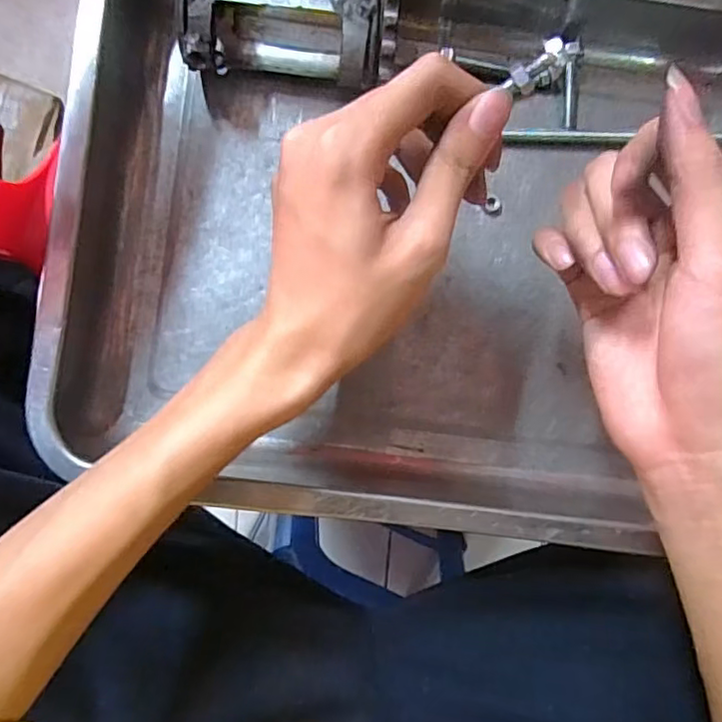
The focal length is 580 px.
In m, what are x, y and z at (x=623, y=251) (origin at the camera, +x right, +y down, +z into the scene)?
(0.095, -0.040, 0.211)

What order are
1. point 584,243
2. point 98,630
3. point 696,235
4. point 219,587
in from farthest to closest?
1. point 219,587
2. point 98,630
3. point 584,243
4. point 696,235

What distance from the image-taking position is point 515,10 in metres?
0.328

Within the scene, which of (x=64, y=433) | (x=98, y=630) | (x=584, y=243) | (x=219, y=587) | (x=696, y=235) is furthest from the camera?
(x=219, y=587)

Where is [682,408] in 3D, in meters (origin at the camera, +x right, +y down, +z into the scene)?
(0.115, 0.017, 0.211)

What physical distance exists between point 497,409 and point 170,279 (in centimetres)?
19.9

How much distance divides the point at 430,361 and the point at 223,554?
0.168m

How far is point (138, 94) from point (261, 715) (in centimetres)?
35.4

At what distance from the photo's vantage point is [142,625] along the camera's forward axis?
0.322 metres

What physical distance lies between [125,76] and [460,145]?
0.634ft

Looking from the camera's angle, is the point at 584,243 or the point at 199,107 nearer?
the point at 584,243

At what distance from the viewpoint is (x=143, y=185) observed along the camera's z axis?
31.4 centimetres

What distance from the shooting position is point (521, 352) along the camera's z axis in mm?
334

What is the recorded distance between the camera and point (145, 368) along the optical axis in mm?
324

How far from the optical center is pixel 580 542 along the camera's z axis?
0.963 ft

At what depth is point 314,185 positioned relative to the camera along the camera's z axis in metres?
0.199

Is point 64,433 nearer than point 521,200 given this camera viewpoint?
Yes

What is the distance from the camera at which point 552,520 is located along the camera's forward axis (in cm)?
29.6

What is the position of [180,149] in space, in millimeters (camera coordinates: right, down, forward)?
(-101, -119, 321)

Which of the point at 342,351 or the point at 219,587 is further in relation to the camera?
the point at 219,587

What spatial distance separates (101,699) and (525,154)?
1.243ft

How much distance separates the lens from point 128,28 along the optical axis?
29.2cm

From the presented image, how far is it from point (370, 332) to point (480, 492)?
0.501ft
